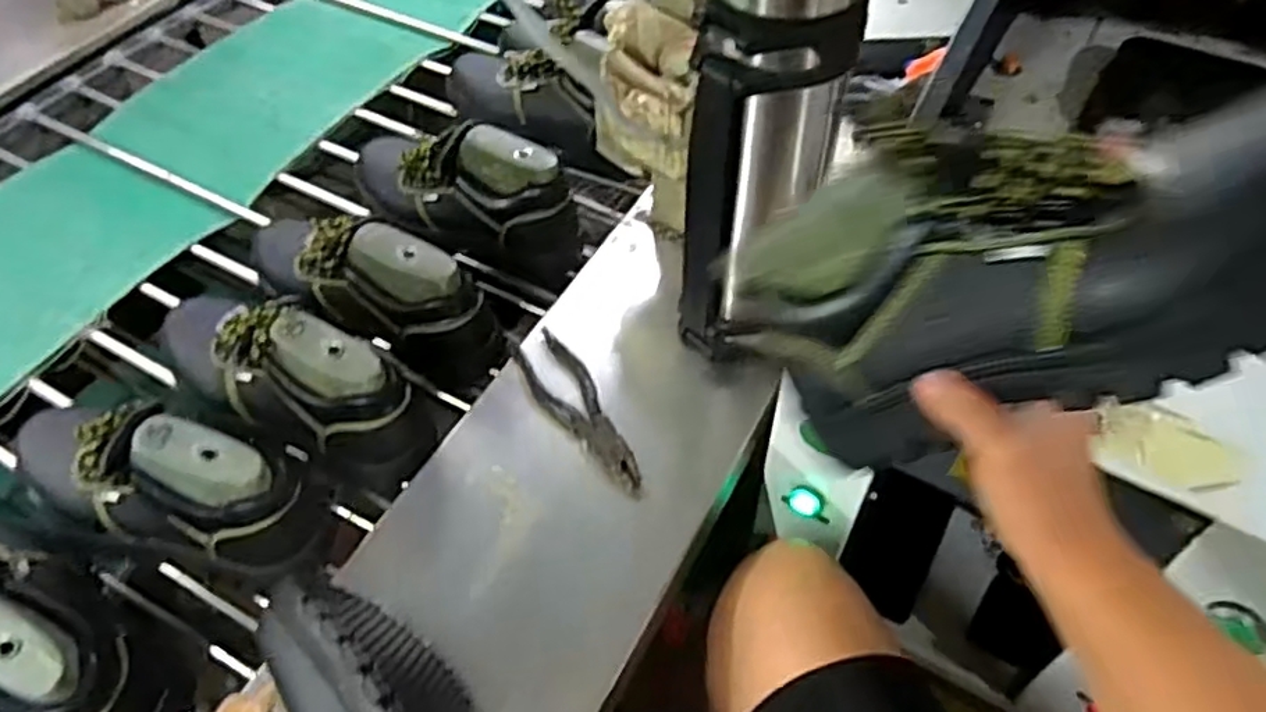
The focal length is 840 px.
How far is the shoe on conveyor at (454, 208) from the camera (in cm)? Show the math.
Edges: (359, 151), (583, 242)
Real span parallel to the image plane ~ 26.6 cm
Span in pixels = sqrt((583 - 359)**2 + (242 - 151)**2) = 242 px
Depth = focal length * real span / span in pixels = 840 * 26.6 / 242 = 92.3 cm
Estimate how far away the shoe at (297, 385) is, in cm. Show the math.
Edges: (177, 305), (428, 455)
Real span parallel to the image plane ~ 26.3 cm
Span in pixels = sqrt((428 - 177)**2 + (455 - 305)**2) = 292 px
Depth = focal length * real span / span in pixels = 840 * 26.3 / 292 = 75.7 cm
